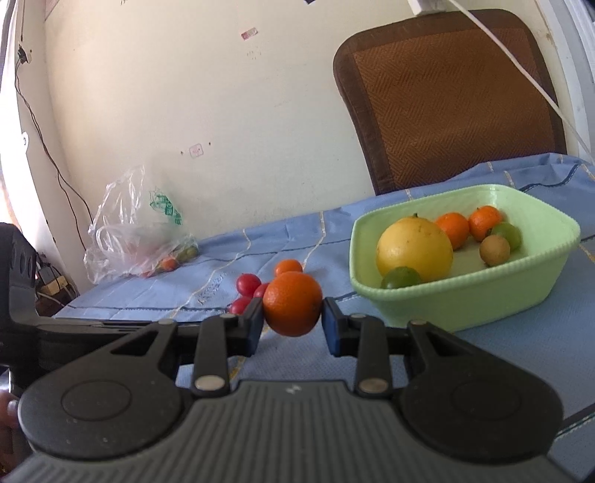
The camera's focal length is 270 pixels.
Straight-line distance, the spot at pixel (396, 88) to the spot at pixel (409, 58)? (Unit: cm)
5.6 cm.
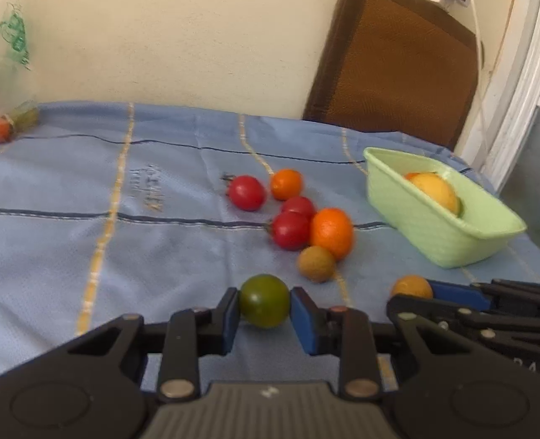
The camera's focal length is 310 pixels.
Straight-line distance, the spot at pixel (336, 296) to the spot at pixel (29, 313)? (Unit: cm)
18.8 cm.
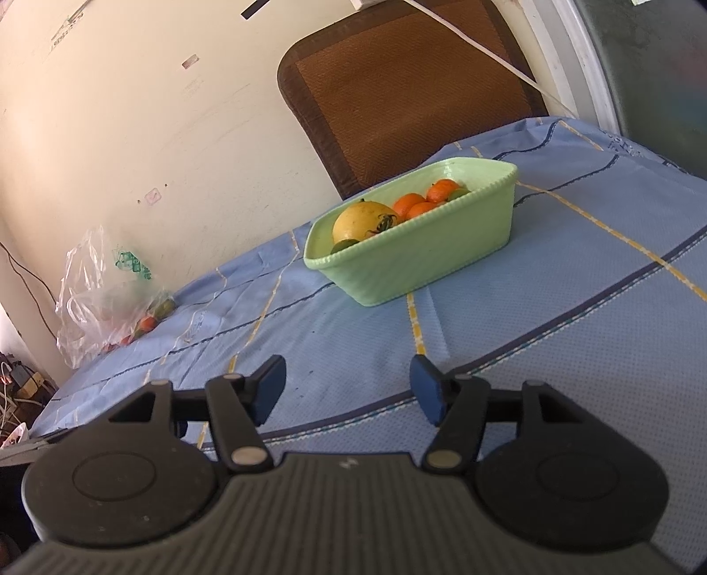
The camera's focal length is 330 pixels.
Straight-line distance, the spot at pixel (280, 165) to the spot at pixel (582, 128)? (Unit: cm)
47.1 cm.
